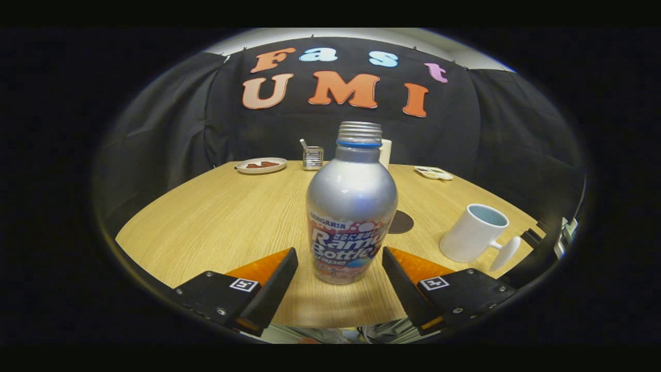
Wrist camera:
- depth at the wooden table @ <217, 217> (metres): 0.243
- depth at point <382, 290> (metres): 0.137
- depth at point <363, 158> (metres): 0.093
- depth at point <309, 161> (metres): 0.534
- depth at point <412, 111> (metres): 0.620
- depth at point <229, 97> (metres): 0.594
